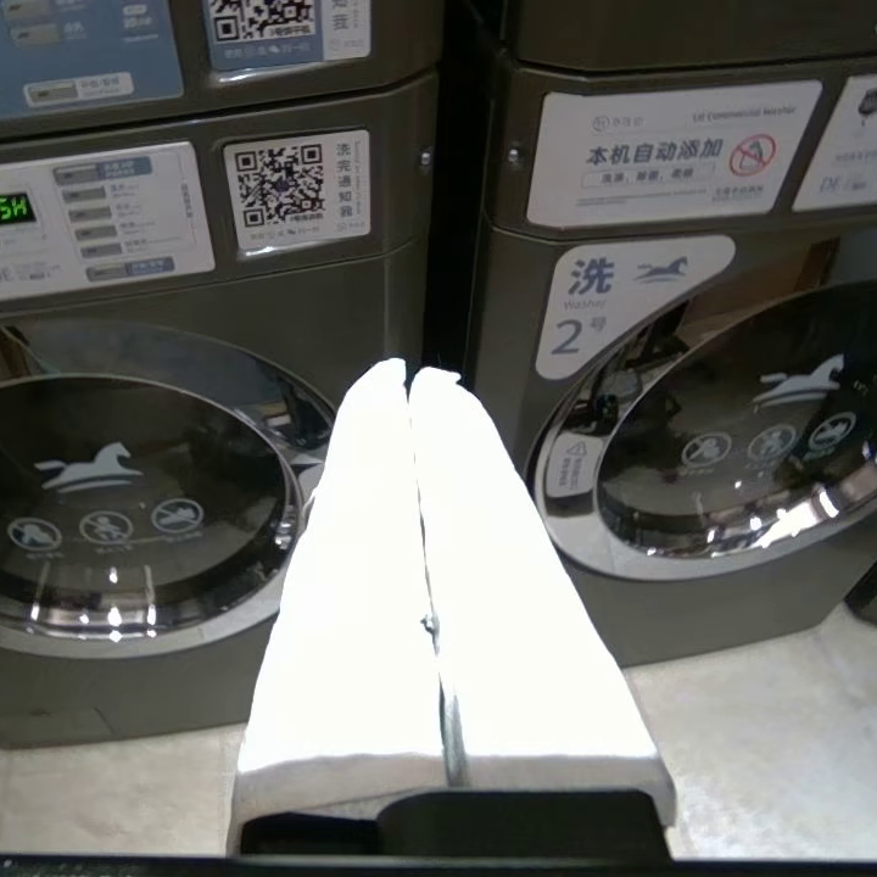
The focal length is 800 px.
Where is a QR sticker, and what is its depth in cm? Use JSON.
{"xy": [303, 174], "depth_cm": 56.5}
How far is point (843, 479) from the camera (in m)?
0.987
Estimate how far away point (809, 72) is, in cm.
54.2
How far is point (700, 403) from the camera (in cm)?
82.7
